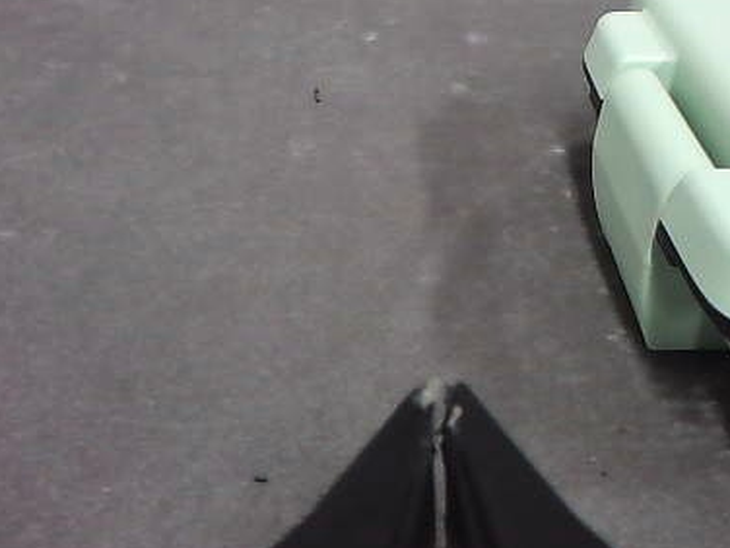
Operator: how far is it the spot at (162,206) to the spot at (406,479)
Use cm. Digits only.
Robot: 30.0
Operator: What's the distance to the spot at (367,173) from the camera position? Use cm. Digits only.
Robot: 39.7
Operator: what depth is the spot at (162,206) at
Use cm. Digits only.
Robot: 37.6
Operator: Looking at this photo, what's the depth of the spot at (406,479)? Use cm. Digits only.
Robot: 9.4
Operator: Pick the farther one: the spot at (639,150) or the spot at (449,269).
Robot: spot at (449,269)
